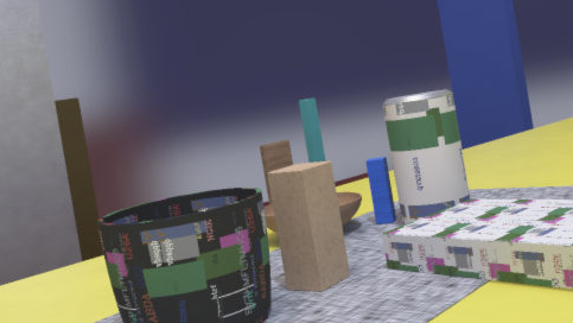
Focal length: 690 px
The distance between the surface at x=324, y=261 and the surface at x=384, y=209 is 7.9 in.
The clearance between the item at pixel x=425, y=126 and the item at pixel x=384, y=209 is 0.5 in.
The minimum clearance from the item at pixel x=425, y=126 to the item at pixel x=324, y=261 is 5.3 in.
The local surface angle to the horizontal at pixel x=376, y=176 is 90 deg.
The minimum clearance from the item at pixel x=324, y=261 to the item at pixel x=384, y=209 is 6.5 in.
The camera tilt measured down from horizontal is 5 deg.
